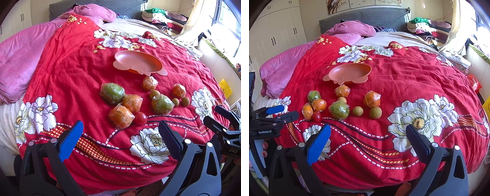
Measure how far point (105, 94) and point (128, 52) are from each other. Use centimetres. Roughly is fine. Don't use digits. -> twenty centimetres
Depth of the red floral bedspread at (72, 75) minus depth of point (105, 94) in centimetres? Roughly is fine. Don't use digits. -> four centimetres
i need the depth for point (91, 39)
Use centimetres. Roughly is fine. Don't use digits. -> forty centimetres
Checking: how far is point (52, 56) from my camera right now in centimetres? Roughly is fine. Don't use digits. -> twenty-four centimetres
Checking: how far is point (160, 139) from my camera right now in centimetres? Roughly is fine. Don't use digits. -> sixteen centimetres
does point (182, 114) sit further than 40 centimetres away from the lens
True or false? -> false
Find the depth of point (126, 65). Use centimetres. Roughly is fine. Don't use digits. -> twenty-eight centimetres
